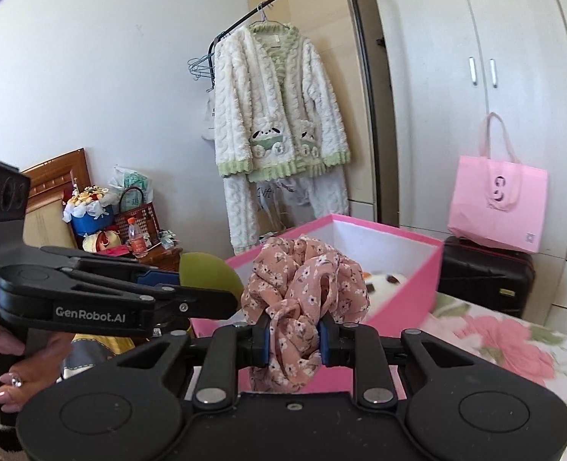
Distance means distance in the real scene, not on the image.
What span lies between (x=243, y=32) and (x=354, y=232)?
909 millimetres

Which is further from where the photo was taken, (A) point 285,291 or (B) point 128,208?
(B) point 128,208

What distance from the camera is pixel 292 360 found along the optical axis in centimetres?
10.1

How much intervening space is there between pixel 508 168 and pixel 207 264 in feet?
2.917

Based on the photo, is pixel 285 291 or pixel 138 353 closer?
pixel 138 353

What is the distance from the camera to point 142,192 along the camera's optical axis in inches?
49.79

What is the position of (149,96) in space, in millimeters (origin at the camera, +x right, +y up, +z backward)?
(-701, 708, -1243)

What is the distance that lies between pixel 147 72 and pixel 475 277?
1684 millimetres

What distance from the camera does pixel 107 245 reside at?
3.561 feet

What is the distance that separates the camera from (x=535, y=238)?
56.9 cm

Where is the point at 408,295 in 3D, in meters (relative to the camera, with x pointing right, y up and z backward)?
(0.134, -0.067, -0.275)

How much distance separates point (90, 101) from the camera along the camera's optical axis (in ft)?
3.491

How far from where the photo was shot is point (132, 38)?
1.092 meters

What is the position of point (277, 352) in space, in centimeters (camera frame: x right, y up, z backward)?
(-0.2, -4.7, -10.3)

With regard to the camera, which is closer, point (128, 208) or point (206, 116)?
point (128, 208)

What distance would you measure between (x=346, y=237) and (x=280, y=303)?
14.63 inches

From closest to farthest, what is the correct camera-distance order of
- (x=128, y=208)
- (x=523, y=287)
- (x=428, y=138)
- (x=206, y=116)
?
(x=523, y=287), (x=428, y=138), (x=128, y=208), (x=206, y=116)

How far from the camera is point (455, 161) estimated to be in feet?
2.719

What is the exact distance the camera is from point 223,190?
1.641 m

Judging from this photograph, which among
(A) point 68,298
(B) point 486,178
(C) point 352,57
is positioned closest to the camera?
(A) point 68,298

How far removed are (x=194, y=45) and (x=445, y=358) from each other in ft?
5.671

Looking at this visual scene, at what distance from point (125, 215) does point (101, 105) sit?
0.590 meters

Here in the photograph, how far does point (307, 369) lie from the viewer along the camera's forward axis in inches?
3.96
